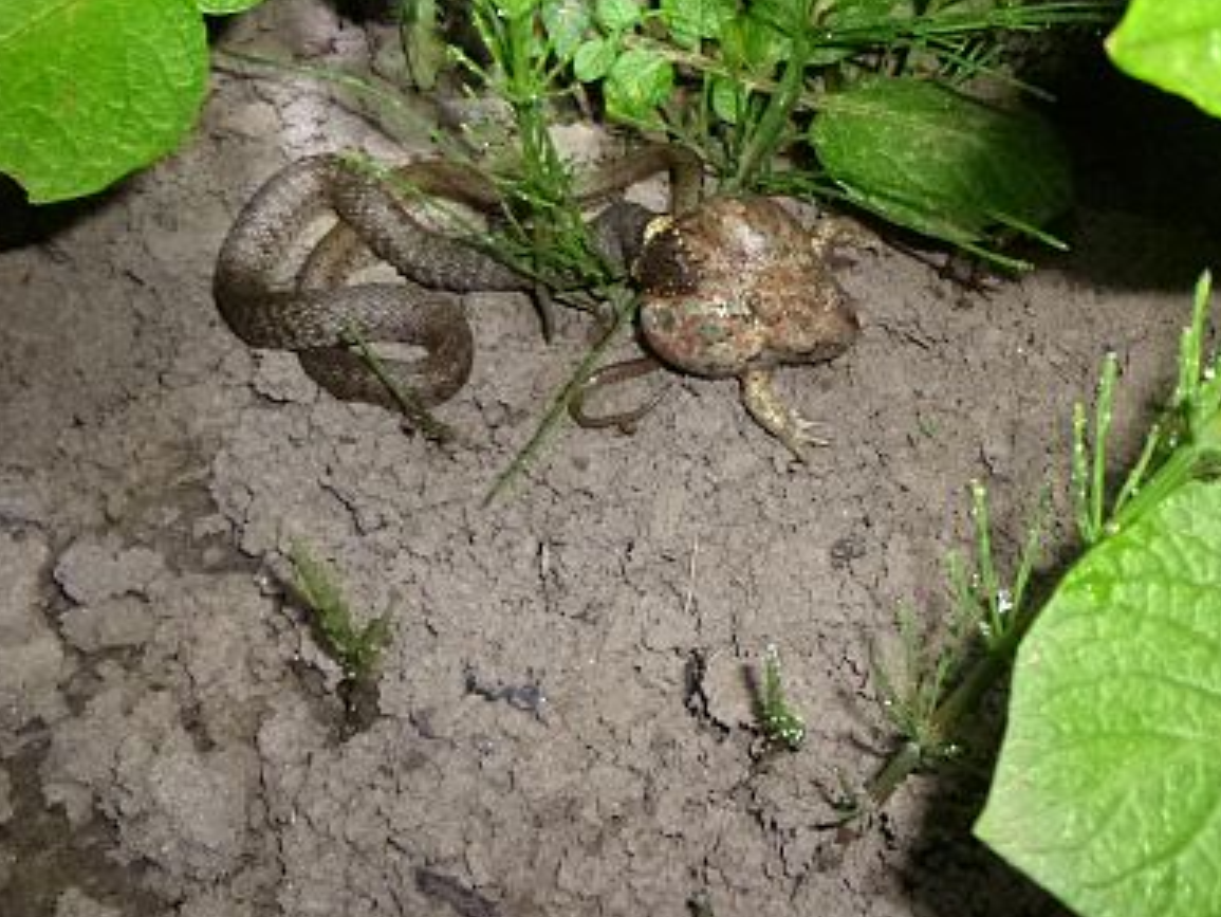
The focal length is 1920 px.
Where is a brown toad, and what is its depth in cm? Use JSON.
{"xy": [746, 299], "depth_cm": 52.9}
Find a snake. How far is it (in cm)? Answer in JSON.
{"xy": [423, 255], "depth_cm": 56.9}
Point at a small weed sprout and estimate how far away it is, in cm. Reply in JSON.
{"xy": [344, 633], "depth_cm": 48.3}
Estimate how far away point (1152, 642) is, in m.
0.313
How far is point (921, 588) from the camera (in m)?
0.518
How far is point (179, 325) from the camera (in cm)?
54.4
